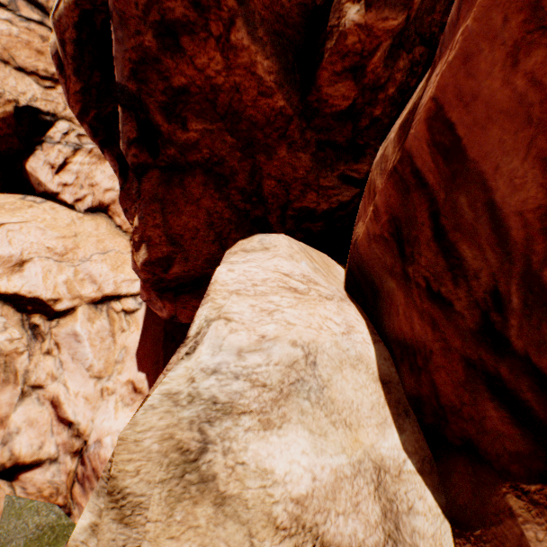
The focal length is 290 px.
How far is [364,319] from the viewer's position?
4.22 metres

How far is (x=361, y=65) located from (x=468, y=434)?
5.31m

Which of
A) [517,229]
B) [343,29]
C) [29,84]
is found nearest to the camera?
[517,229]

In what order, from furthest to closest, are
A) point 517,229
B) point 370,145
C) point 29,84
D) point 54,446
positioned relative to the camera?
point 29,84 → point 54,446 → point 370,145 → point 517,229

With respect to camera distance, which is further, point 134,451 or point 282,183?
point 282,183

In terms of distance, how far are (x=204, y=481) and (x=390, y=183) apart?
10.8 ft

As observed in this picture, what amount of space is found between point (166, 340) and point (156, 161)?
8.27 meters

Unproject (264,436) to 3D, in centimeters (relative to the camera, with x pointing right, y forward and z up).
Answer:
(-8, 233, -132)

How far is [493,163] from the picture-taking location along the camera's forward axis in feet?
6.96

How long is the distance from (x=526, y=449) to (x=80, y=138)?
75.7ft

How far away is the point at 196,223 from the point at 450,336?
16.8ft

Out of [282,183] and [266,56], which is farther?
[282,183]

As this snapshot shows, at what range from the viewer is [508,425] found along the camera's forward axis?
2644mm

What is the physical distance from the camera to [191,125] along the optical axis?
5045 millimetres

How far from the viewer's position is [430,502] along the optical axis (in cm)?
307

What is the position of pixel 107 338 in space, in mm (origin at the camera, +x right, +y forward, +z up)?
(-7535, 13117, -2963)

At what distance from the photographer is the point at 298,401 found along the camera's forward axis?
103 inches

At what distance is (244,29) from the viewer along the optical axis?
4152 mm

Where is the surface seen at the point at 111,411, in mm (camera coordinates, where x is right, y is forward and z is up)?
(-6019, 10709, -5121)

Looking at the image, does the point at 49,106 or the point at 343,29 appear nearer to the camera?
the point at 343,29

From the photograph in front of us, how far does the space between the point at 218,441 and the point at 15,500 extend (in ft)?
45.8

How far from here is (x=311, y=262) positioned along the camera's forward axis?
4793mm

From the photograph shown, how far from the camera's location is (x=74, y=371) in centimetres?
1197
